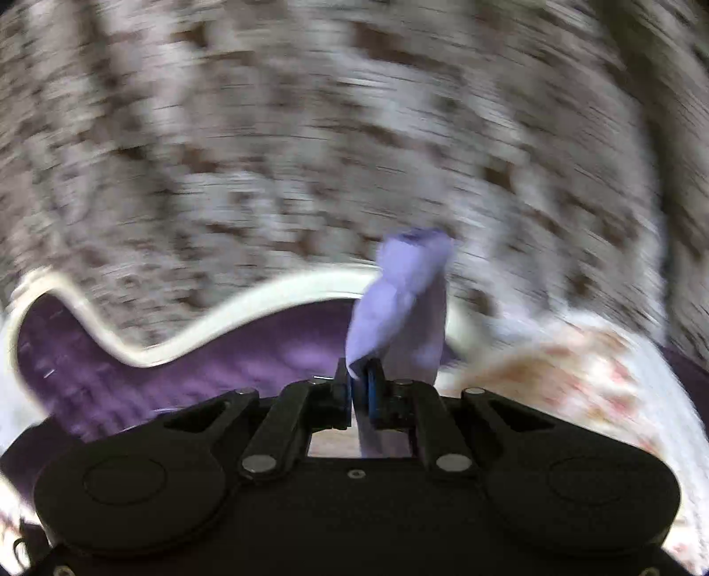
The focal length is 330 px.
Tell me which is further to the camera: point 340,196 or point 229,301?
point 229,301

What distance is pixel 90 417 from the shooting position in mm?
680

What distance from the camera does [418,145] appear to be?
0.317 metres

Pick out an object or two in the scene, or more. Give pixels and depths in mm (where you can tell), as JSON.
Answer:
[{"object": "lavender sleeve", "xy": [400, 306]}, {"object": "patterned wall", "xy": [309, 133], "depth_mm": 352}]

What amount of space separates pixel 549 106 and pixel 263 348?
48.7cm

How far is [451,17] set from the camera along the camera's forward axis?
0.219 m

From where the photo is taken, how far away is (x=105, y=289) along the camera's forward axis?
1.859ft

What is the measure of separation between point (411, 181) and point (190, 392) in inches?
22.43

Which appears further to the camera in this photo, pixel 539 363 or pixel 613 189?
pixel 539 363

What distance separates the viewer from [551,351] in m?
0.346

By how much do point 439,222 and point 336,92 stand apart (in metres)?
0.186

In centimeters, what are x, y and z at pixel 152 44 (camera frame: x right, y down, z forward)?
(-27.9, -33.2, 28.3)

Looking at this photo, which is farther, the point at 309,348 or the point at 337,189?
the point at 309,348

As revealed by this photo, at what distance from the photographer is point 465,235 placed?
14.54 inches

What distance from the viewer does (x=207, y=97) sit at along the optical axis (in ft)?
1.101

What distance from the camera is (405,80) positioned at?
0.276 metres

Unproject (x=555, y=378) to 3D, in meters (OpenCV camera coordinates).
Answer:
(0.220, 0.098, 0.314)

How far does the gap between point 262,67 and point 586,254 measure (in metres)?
0.434
